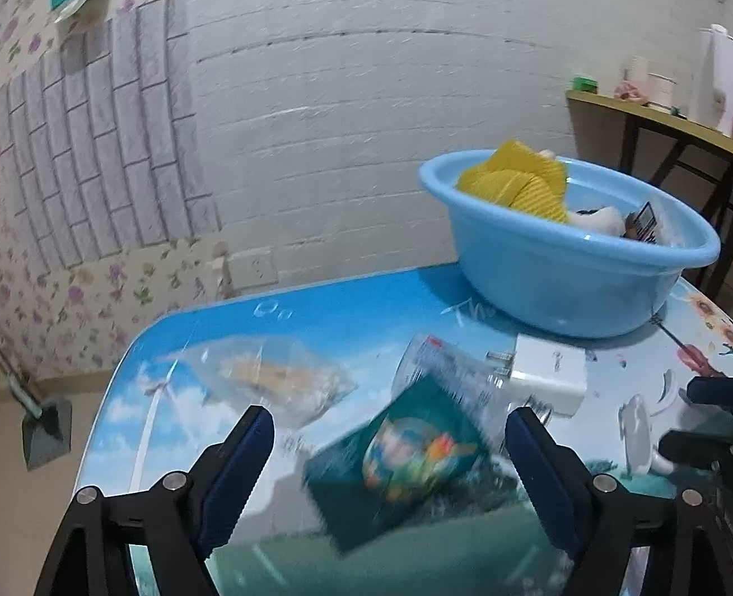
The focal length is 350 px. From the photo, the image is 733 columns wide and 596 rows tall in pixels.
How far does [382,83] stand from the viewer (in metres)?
0.625

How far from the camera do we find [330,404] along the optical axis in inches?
7.57

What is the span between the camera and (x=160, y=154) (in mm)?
614

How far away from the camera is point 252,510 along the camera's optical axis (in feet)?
0.451

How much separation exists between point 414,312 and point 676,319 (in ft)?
0.812

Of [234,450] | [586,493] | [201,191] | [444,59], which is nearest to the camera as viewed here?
[586,493]

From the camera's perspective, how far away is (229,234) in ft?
2.478

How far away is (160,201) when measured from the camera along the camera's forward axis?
2.212ft

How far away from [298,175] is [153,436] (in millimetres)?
642

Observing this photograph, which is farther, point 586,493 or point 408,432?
point 408,432

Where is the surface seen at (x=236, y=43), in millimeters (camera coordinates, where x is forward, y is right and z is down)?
(519, -271, -517)

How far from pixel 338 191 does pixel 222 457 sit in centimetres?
72.7

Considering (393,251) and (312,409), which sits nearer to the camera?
(312,409)

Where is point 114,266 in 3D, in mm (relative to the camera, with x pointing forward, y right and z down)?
(725, -665, -92)

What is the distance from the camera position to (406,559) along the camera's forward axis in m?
0.113

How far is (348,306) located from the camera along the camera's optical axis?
275 millimetres

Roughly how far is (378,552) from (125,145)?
848mm

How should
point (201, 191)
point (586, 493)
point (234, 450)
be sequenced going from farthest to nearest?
1. point (201, 191)
2. point (234, 450)
3. point (586, 493)

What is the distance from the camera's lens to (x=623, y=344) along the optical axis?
20.3 centimetres

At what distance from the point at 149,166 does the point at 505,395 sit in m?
0.808

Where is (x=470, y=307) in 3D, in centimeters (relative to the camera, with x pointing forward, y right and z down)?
(25.8, 8.0, 0.7)

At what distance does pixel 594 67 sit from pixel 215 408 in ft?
3.510

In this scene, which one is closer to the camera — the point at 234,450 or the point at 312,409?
the point at 234,450
